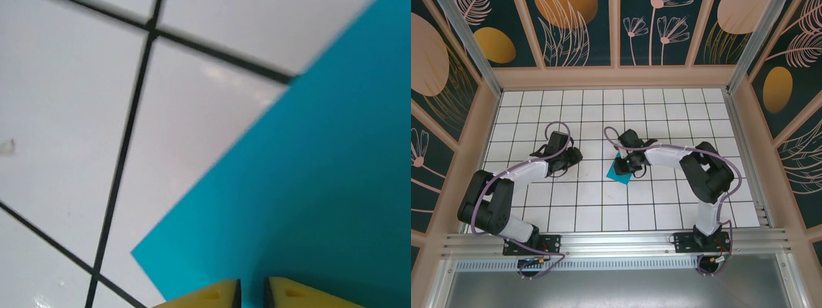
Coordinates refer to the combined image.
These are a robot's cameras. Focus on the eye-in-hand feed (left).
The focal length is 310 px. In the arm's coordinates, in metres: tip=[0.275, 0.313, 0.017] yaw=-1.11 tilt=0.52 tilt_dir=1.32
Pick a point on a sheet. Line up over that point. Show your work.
Sheet: at (371, 147)
Going straight down, the gripper lands at: (259, 286)
Gap right in the image ≈ 0.032 m
Gap up in the image ≈ 0.043 m
Image right, in the arm's axes = (cos(yaw), sin(yaw)) = (cos(-1.11), sin(-1.11)) = (0.445, -0.896)
Image up, in the arm's axes = (-sin(yaw), cos(yaw)) = (0.896, 0.445)
Move = gap right × image right + gap up × image up = 0.032 × (0.445, -0.896) + 0.043 × (0.896, 0.445) = (0.053, -0.010) m
New position = tip + move = (0.275, 0.313) + (0.053, -0.010) = (0.328, 0.303) m
Distance to move = √(0.053² + (-0.010)²) = 0.054 m
Already lined up (within 0.02 m)? 0.054 ≥ 0.02, so no
